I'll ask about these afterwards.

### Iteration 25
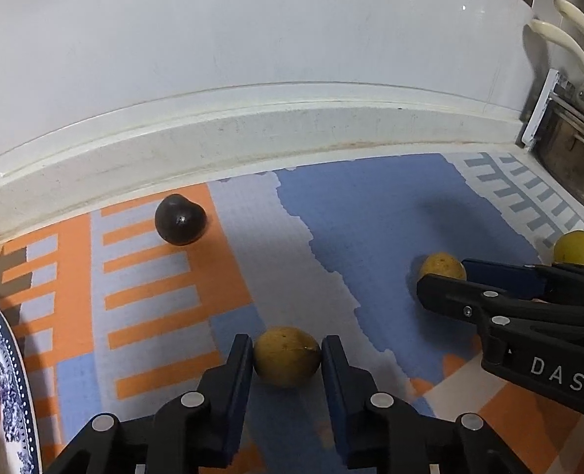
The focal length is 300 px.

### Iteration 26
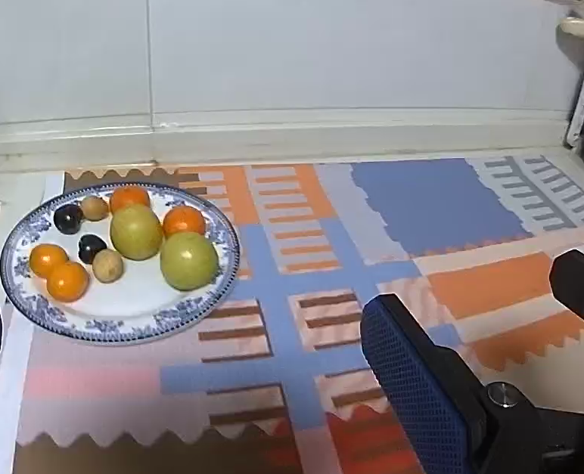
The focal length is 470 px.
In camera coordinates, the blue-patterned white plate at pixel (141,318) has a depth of 13.5 inches.
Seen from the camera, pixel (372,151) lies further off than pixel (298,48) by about 4.1 inches.
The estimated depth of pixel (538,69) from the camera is 25.3 inches.
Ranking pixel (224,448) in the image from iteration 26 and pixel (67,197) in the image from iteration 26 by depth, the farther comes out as pixel (67,197) in the image from iteration 26.
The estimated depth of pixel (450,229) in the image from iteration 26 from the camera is 19.8 inches.
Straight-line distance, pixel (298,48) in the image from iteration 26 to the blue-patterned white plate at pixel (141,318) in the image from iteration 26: 14.0 inches.
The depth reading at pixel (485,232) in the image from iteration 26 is 19.9 inches.
